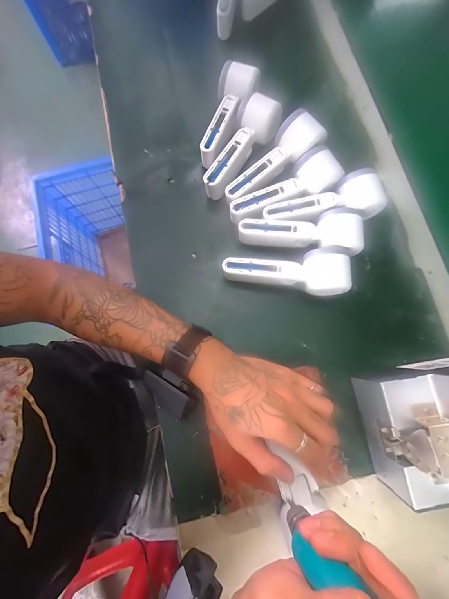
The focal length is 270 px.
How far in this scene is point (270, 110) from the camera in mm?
386

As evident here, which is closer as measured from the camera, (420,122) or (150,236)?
(150,236)

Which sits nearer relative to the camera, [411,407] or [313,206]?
[411,407]

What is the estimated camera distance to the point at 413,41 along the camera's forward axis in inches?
32.83

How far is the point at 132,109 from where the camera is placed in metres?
0.416

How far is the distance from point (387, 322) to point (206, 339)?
0.826ft

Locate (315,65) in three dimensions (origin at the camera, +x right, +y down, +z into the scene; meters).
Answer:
(0.241, -0.617, 0.710)

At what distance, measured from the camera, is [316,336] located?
0.369m

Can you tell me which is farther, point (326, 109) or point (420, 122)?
point (420, 122)

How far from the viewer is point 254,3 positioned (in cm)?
46.2

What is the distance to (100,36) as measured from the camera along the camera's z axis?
40.6 centimetres

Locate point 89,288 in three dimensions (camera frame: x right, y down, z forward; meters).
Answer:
(-0.159, -0.013, 0.316)

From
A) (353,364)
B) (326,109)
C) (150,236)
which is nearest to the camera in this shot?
(353,364)

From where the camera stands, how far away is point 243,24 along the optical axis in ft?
1.555

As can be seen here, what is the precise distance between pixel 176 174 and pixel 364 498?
1.683 ft

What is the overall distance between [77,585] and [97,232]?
1100 mm

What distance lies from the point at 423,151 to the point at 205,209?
42.72 inches

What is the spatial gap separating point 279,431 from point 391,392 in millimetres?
130

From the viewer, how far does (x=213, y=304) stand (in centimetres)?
38.7

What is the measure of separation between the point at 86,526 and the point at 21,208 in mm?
1146

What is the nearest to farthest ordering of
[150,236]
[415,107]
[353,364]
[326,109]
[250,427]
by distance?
[250,427], [353,364], [150,236], [326,109], [415,107]

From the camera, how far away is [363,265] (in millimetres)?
387

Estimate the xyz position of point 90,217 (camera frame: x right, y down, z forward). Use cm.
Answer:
(-47.0, -28.7, 94.5)
